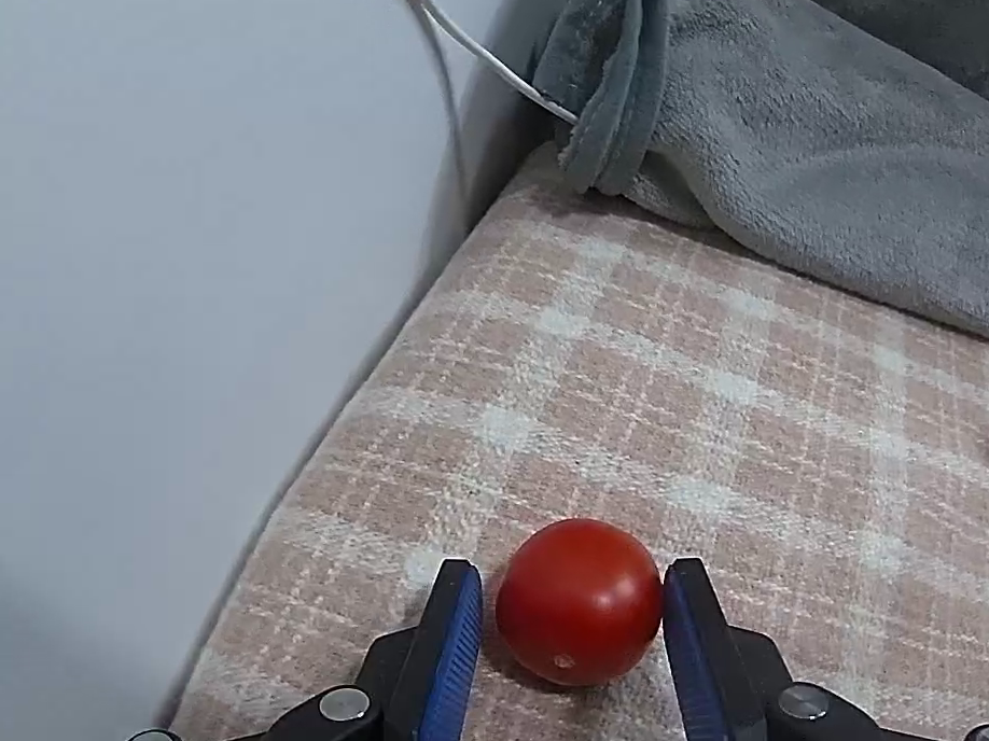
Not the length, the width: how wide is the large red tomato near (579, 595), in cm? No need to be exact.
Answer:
3 cm
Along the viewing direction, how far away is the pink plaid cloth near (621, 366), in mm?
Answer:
175 mm
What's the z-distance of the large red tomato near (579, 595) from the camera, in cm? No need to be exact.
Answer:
11 cm
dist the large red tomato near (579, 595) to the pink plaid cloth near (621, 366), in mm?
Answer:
80 mm
